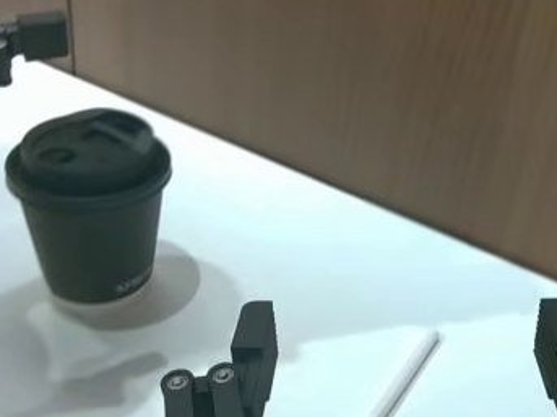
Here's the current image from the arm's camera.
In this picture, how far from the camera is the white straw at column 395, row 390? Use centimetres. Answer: 38.1 centimetres
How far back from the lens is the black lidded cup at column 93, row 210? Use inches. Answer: 13.4 inches
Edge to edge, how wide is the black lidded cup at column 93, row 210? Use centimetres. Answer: 8.3 centimetres
